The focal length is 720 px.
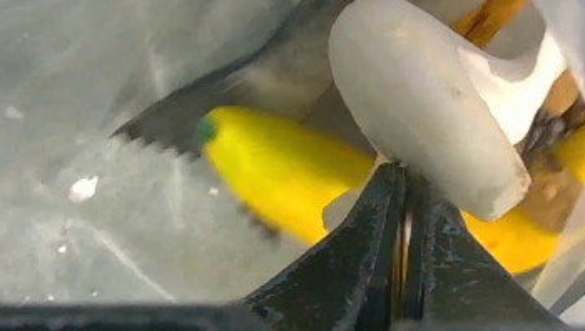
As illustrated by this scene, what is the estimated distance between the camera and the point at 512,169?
13.3 cm

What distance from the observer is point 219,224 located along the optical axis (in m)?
0.243

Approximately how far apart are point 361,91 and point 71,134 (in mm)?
102

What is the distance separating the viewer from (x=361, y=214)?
0.112 meters

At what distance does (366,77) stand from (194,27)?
89 mm

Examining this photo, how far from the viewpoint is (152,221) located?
23.4cm

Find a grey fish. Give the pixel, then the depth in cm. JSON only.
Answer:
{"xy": [224, 101], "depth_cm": 22.7}

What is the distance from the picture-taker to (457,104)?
13.2cm

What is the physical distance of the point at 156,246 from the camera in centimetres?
23.7

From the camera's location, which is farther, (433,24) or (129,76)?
(129,76)

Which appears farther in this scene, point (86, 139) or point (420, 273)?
point (86, 139)

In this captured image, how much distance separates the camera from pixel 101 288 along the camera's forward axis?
0.235 meters

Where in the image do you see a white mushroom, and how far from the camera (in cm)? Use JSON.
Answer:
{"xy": [433, 101], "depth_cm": 13.3}

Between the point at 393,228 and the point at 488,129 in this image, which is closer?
the point at 393,228

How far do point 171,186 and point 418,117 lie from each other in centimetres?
11.5

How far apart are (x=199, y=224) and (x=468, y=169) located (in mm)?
126

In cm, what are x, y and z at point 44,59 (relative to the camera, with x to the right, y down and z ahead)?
(-6.3, -2.8, 20.3)

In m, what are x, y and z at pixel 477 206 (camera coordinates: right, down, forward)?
(0.035, 0.008, 0.133)

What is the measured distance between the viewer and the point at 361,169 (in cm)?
20.4
